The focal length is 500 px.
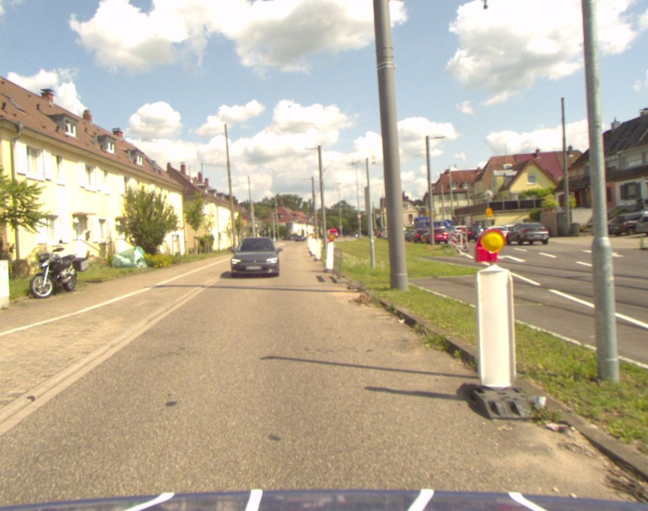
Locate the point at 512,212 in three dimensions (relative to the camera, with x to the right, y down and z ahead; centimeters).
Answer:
(2271, -556, 6691)

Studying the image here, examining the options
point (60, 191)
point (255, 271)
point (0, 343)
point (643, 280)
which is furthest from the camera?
point (60, 191)

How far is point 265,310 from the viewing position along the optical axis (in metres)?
10.6

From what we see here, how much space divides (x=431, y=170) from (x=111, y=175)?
24.1 m

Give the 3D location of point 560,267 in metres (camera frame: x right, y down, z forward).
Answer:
(8.11, 0.41, 19.24)

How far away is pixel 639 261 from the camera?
1975cm

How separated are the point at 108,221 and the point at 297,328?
22.9 meters

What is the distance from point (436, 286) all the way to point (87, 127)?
26.8m

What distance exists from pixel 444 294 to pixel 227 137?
36.5 metres

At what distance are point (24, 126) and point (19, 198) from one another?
5.00 meters

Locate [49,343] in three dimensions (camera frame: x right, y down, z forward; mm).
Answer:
(-4525, 1445, 7719)

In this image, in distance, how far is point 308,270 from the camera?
21.9 metres

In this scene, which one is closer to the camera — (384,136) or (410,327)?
(410,327)

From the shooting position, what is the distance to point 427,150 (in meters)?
40.4

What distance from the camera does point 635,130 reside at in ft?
174

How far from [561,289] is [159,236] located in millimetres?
19979

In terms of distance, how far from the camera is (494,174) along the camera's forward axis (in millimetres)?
79457

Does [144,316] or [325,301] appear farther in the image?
[325,301]

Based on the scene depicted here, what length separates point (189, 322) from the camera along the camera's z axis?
31.0 ft

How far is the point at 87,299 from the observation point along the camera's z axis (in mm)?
13179

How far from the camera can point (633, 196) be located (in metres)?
48.5

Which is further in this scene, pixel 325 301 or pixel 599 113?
pixel 325 301

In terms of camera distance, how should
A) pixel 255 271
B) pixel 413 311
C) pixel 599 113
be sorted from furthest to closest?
pixel 255 271, pixel 413 311, pixel 599 113
